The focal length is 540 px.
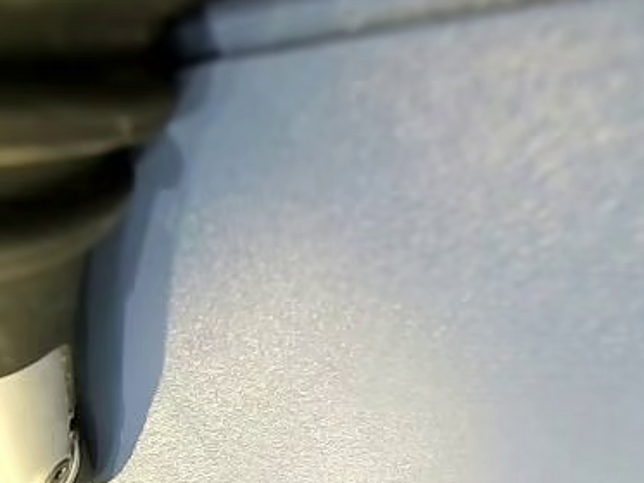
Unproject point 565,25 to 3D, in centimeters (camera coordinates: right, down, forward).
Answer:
(2.6, -2.3, 6.9)

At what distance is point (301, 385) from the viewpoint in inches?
3.45

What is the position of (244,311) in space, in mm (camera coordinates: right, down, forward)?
(-13, 12, 90)

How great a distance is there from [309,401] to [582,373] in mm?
38

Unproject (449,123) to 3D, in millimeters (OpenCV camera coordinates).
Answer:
(16, -15, 76)

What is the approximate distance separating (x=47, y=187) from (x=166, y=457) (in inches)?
3.02

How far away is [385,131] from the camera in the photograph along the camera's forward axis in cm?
7.6

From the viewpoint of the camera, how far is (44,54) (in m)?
0.069

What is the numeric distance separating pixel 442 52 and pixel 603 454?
0.188 ft

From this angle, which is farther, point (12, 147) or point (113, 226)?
point (113, 226)

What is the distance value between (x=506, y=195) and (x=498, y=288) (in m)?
0.012

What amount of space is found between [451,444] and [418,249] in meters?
0.030

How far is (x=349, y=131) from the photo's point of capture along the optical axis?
7.7cm

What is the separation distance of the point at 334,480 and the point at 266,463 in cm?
1.2

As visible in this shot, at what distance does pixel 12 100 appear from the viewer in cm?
6.5

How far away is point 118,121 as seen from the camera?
7.3 centimetres

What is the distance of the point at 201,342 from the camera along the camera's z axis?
0.311ft

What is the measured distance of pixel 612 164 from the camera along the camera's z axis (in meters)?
0.071

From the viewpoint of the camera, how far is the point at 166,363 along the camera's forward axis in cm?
10.4
